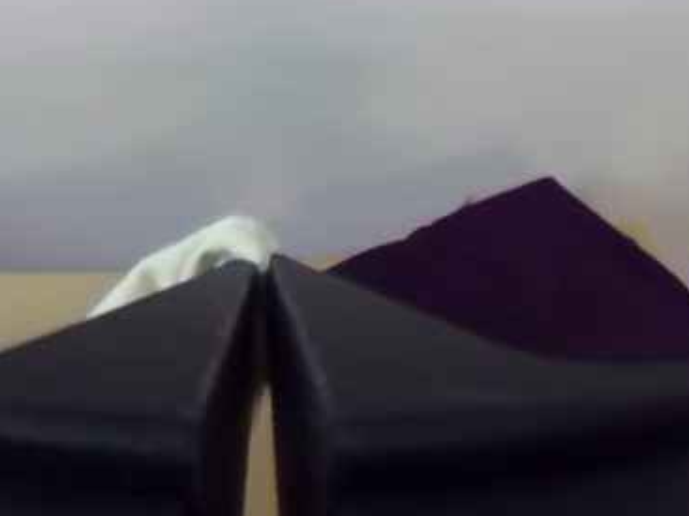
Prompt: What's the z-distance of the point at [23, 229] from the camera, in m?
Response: 0.548

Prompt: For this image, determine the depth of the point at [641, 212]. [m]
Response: 0.683

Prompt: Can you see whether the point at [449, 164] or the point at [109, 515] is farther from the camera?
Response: point at [449, 164]

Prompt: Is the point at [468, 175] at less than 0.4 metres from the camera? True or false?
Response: False

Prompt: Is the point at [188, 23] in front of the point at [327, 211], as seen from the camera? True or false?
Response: True

